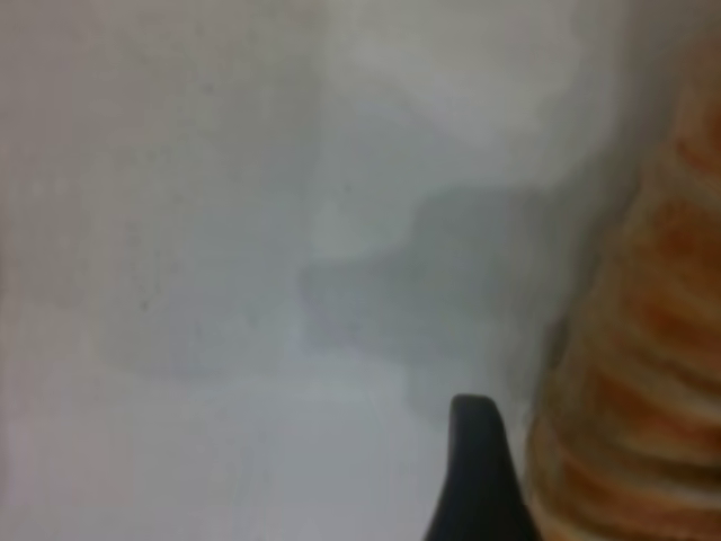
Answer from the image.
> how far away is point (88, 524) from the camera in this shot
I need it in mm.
Roughly 179 mm
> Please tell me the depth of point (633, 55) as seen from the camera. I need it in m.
Roughly 0.121 m
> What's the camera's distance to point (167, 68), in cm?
Roughly 12.8 cm
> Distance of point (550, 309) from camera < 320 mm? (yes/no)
Yes
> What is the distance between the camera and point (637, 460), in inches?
Roughly 4.4 in
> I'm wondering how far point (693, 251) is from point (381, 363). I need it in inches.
Roughly 2.8 in
